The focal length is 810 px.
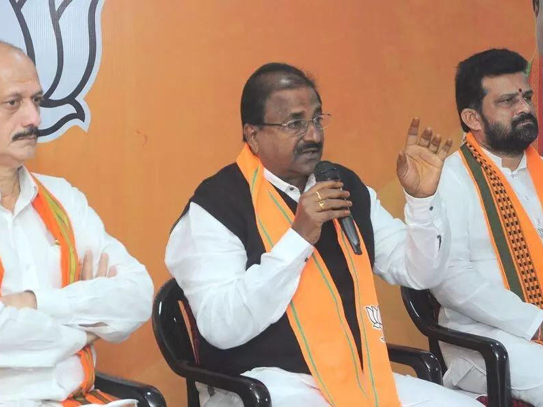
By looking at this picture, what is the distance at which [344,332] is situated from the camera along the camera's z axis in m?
2.81

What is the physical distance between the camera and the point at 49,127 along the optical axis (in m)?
3.27

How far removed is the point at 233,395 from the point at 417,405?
0.61 metres

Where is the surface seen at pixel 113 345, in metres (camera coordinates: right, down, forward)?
(-0.67, 0.60, 3.43)

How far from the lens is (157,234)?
139 inches

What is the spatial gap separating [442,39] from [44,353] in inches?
116

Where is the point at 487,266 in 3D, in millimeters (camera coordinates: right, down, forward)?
(920, 270, 3481)

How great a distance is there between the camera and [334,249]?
117 inches

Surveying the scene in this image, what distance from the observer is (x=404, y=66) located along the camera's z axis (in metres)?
4.33

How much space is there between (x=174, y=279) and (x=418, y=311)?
3.39 ft

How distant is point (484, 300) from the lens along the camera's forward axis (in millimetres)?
3302

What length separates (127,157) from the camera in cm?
345

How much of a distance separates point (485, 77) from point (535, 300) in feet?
3.59

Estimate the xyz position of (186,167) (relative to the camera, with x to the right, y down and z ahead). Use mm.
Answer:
(-376, -159, 3612)

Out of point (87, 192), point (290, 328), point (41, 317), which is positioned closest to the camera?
point (41, 317)

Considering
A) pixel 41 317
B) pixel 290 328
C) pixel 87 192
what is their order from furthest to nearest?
1. pixel 87 192
2. pixel 290 328
3. pixel 41 317

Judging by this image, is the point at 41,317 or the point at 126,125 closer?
the point at 41,317

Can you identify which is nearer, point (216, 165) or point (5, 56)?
point (5, 56)

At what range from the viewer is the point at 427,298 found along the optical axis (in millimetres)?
3425

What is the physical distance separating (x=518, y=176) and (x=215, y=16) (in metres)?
1.59

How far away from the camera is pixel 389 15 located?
4.28 meters

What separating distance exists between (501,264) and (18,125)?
2050 mm

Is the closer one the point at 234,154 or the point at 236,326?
the point at 236,326
